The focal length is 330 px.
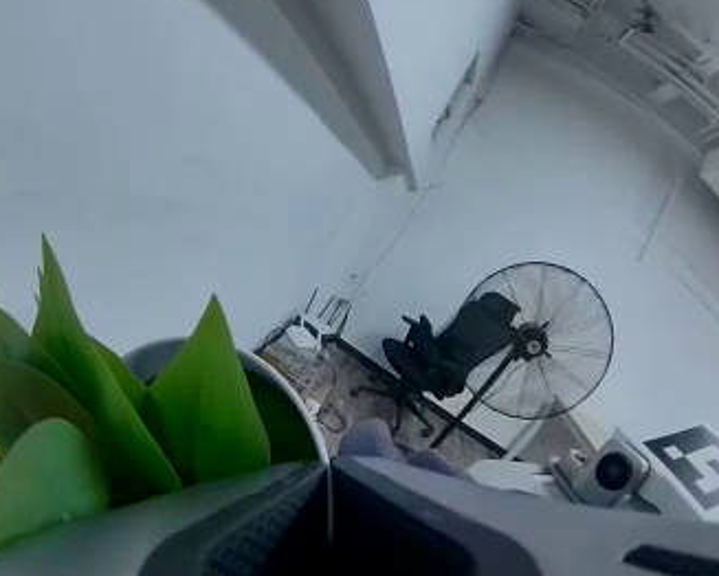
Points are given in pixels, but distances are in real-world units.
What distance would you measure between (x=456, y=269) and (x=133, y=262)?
2.178 m

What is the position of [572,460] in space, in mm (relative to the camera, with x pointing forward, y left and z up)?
(148, -113, -88)

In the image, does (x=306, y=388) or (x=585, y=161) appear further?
(x=585, y=161)

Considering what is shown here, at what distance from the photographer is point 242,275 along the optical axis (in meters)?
1.068

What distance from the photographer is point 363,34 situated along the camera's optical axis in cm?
60.3

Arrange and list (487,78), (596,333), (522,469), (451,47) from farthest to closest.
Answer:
(487,78)
(596,333)
(451,47)
(522,469)

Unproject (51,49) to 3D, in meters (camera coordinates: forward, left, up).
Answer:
(0.236, 0.342, 0.283)

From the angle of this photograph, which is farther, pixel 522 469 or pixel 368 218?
pixel 368 218

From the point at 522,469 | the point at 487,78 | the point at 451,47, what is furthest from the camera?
the point at 487,78

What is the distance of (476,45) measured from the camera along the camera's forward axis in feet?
4.491

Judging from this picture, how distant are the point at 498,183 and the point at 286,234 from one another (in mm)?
1801

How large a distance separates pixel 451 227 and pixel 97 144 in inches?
90.40

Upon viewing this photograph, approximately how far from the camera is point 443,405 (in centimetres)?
253.2

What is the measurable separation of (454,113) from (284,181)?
1.493m

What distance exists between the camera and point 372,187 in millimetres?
1849

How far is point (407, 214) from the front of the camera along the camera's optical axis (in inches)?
94.86

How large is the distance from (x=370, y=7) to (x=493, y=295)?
213.8 cm

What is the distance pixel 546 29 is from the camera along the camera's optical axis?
197.3cm

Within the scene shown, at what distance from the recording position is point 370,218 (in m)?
2.236

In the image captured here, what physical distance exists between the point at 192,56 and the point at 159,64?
0.064 m

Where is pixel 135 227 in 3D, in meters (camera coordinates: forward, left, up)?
(0.531, 0.415, 0.117)

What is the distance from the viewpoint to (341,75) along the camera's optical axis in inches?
33.58

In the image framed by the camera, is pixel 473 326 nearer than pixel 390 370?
Yes
